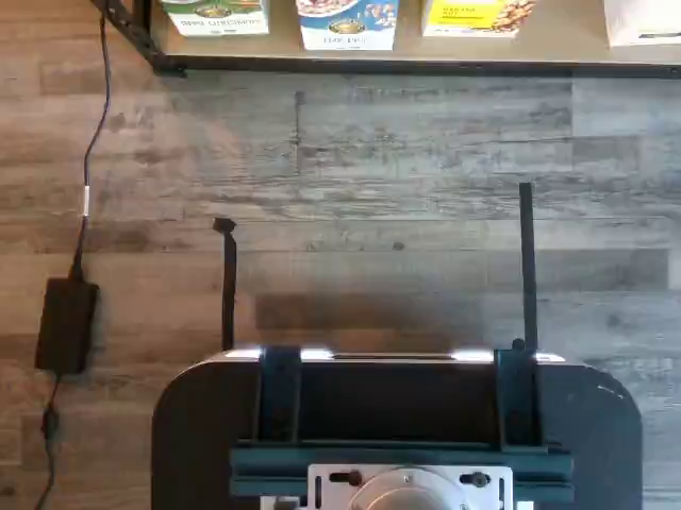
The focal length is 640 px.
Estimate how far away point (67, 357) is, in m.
0.983
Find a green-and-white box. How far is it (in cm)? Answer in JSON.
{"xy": [214, 18], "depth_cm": 85.2}
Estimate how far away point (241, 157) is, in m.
0.994
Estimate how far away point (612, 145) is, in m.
0.984
